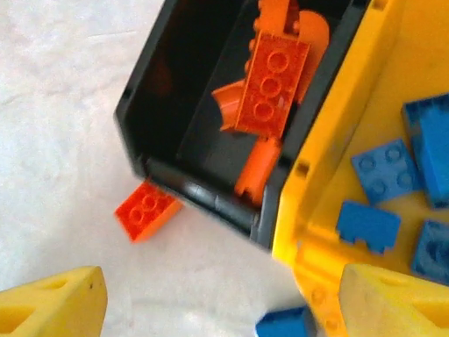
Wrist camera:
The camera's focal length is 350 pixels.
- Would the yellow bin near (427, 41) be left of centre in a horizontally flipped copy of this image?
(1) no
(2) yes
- 2
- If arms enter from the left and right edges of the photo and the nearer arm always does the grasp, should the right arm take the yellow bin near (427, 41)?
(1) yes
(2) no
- 1
